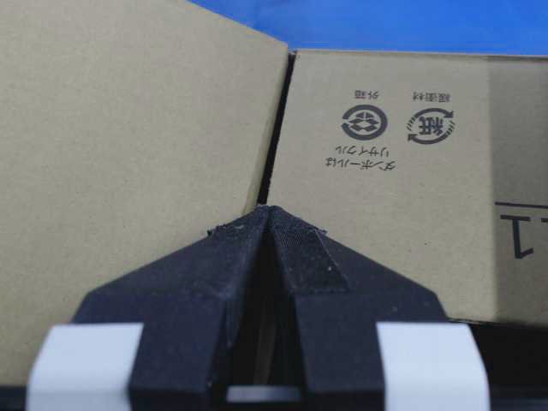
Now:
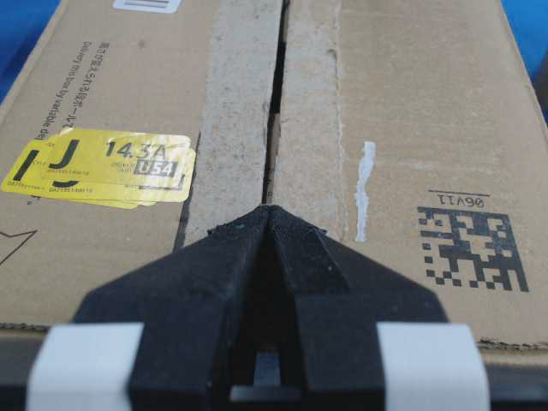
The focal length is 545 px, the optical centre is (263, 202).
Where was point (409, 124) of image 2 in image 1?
out of view
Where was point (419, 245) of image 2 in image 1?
out of view
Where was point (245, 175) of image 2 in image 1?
out of view
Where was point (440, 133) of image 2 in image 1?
out of view
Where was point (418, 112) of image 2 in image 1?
out of view
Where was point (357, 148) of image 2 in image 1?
out of view
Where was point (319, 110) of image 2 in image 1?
out of view
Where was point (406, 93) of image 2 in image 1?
out of view
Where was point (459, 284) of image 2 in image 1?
out of view
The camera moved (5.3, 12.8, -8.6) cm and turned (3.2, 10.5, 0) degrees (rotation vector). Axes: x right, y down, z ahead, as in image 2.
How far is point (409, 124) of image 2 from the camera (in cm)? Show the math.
In image 1: out of view, so can't triangulate
Estimated depth ≈ 17.2 cm
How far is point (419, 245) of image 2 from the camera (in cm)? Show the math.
In image 1: out of view, so can't triangulate
Estimated depth ≈ 15.6 cm
